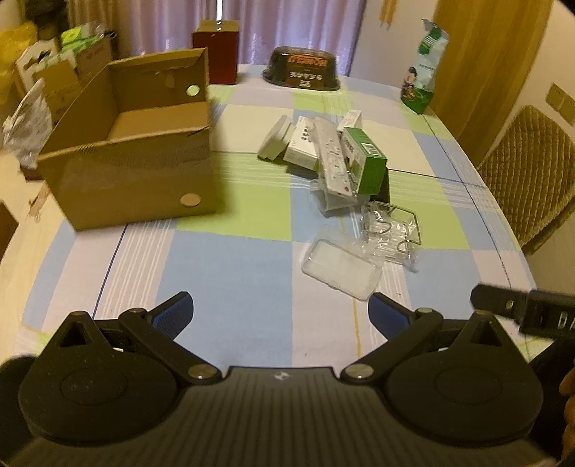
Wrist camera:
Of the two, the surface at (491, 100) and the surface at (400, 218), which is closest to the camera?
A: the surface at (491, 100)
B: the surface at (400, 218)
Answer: B
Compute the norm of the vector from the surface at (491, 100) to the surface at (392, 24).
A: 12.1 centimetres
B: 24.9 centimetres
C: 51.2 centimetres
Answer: C
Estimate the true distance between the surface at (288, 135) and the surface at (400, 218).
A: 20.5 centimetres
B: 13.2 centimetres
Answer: A
